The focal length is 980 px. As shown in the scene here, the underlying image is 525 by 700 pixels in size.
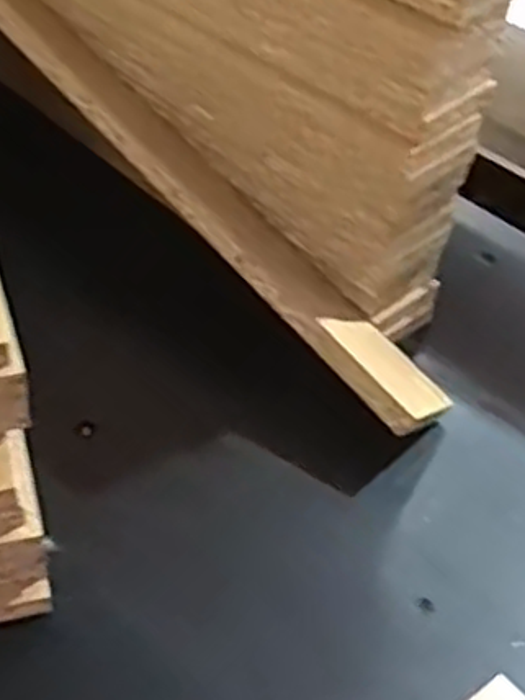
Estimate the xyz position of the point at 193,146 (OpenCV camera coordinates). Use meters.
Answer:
(-0.042, -0.120, 0.587)

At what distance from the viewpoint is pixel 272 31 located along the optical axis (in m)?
0.506

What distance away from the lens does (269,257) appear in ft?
1.758

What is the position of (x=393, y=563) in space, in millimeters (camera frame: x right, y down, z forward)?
(58, 97, 446)

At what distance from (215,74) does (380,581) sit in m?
0.293

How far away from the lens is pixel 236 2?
522 mm

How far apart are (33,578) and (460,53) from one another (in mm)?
296

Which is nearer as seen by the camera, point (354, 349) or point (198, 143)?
point (354, 349)

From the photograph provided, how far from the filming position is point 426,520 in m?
0.466

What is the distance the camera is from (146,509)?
1.480 ft

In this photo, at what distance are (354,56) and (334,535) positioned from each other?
226mm

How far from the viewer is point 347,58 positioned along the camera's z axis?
485 mm

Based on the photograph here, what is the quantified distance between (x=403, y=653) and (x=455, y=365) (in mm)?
191

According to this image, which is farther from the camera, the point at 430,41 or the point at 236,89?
the point at 236,89

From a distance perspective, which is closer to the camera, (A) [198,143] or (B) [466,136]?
(B) [466,136]

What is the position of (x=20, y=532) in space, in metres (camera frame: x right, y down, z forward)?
(-0.099, 0.075, 0.387)

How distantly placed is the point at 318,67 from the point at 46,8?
20.0 cm

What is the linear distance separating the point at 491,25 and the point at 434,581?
0.246 meters

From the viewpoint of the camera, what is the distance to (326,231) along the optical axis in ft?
1.722

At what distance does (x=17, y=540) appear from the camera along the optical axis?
387 millimetres

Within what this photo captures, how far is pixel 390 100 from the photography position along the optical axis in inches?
18.58
